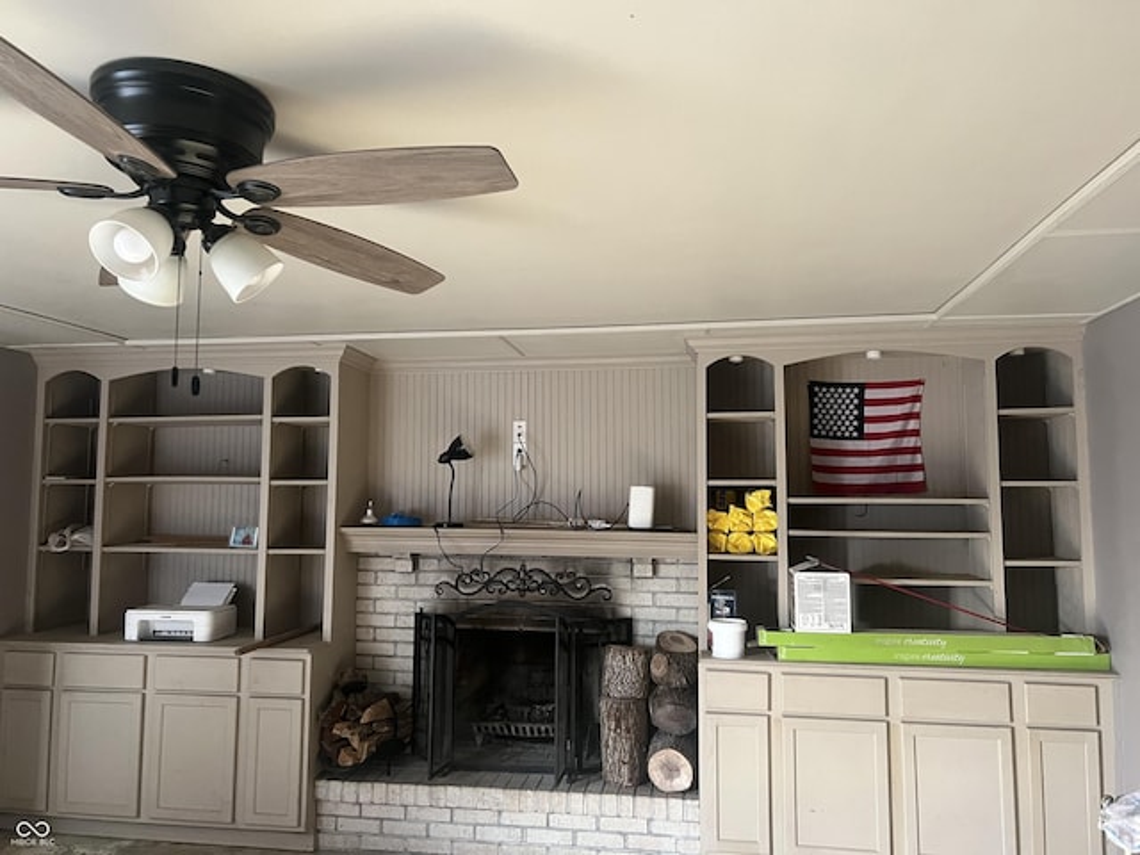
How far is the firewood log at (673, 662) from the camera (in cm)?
392.0
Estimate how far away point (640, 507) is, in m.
4.000
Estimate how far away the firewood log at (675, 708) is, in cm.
382.8
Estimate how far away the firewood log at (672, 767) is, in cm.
370.7
